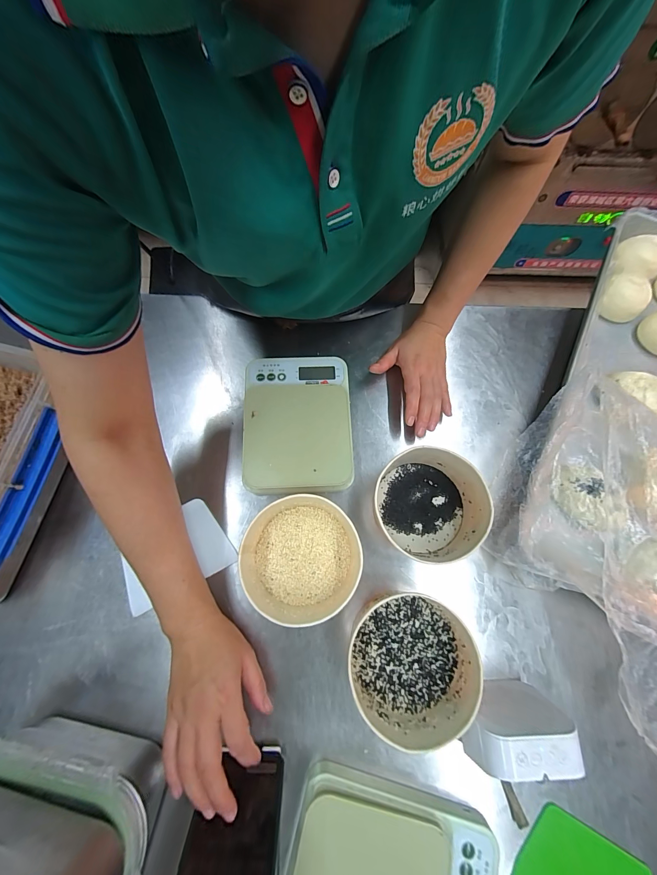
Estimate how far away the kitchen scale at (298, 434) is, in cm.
42.9
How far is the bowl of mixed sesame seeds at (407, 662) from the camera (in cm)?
33.8
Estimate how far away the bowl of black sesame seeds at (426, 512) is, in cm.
38.5
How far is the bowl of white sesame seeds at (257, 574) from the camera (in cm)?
36.8
